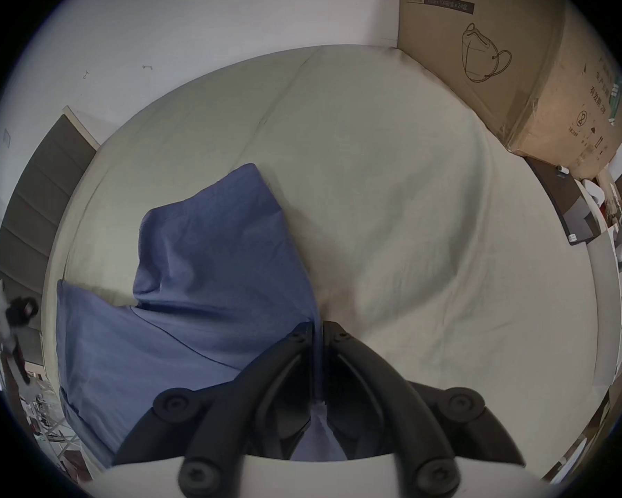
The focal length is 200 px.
| the spot at (283, 238) camera distance | 15.7 centimetres. |
| the spot at (359, 277) depth value | 13.7 centimetres. |
| farther item, the spot at (256, 305) vs the spot at (284, 157) | The spot at (284, 157). |
| the spot at (386, 90) camera range | 23.7 centimetres. |
